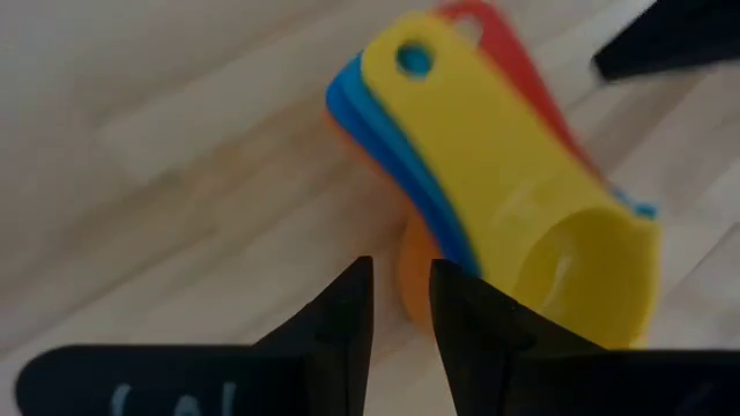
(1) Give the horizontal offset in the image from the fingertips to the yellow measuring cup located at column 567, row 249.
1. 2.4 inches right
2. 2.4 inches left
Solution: 1
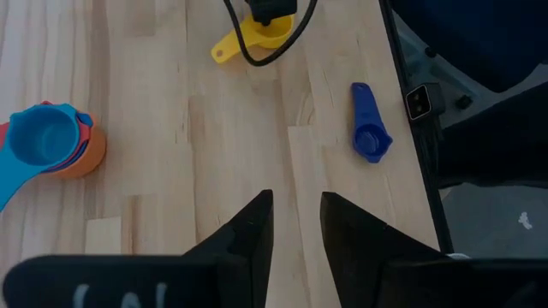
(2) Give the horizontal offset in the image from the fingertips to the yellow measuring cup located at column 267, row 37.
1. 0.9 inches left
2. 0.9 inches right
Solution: 1
